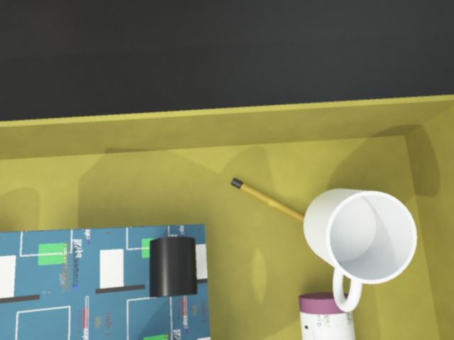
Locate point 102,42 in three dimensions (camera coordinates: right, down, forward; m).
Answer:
(-0.171, -0.175, 0.496)

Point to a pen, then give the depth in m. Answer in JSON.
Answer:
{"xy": [268, 200], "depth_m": 0.438}

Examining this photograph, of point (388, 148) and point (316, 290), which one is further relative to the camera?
point (388, 148)

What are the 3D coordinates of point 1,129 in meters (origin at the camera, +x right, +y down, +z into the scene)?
(-0.220, -0.039, 0.353)

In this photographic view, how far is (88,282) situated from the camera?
1.113ft

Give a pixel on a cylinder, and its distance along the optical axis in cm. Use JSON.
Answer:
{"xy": [172, 267], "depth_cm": 32.3}

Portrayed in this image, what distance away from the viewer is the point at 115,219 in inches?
17.45

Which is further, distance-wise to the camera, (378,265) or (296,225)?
(296,225)

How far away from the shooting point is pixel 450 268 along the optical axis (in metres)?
0.387

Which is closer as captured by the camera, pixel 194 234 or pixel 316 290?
pixel 194 234

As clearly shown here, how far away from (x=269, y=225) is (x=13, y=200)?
31.7cm

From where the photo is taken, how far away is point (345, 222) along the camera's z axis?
397mm

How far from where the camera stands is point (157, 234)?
371mm

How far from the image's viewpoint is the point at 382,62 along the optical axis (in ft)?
1.604

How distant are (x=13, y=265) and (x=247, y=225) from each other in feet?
0.809

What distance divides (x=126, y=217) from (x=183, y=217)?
0.070m

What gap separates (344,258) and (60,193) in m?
0.347

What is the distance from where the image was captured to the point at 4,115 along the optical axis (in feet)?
1.556

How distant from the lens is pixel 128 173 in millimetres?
455
